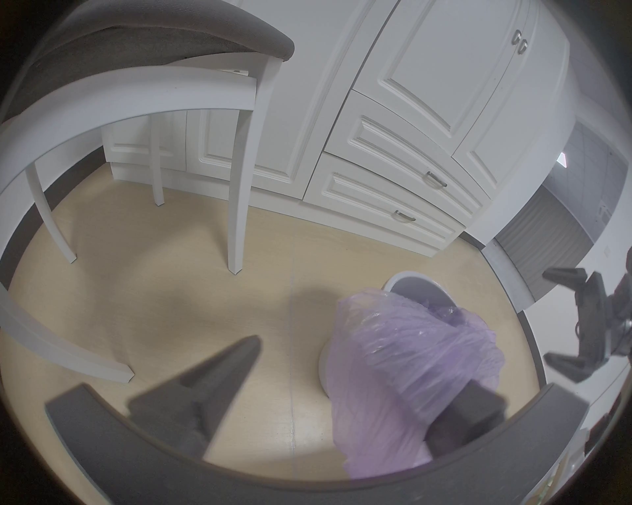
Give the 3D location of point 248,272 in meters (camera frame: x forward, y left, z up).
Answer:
(0.417, 0.172, -0.050)

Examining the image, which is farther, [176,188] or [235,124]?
[176,188]

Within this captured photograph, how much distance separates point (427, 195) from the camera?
1.803ft

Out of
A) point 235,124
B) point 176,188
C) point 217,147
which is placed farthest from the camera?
point 176,188

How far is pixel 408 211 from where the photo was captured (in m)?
0.613

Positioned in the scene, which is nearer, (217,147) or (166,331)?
(166,331)

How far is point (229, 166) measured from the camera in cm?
45.5

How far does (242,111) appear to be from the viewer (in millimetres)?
158

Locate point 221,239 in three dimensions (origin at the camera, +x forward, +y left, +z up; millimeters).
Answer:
(449, 269, 40)

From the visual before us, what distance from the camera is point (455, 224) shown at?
666 mm

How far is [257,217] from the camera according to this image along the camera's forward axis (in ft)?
1.837

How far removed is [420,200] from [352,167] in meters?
0.306

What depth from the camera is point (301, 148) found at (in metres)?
0.435

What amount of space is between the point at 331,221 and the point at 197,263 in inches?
18.70

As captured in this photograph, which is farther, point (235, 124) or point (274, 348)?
point (235, 124)

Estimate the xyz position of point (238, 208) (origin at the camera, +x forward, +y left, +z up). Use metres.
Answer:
(0.263, 0.128, 0.074)

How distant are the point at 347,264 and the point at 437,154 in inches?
18.97

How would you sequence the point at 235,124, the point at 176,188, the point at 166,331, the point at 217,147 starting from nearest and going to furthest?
the point at 166,331 → the point at 235,124 → the point at 217,147 → the point at 176,188

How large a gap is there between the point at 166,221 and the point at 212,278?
254 mm

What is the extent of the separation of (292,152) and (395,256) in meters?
0.595

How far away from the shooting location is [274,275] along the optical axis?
17.46 inches

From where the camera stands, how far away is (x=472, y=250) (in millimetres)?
1500

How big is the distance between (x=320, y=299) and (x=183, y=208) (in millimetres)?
515
